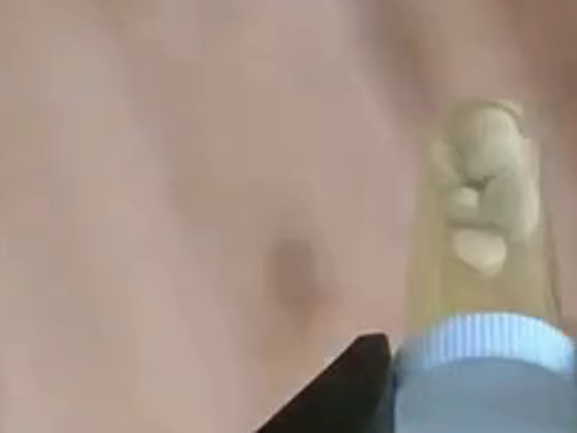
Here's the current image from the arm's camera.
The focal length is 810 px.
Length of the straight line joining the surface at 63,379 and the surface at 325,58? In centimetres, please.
approx. 17.2cm
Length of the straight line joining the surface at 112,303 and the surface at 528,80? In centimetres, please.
approx. 19.2cm
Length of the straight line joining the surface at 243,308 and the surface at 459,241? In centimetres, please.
approx. 21.4cm
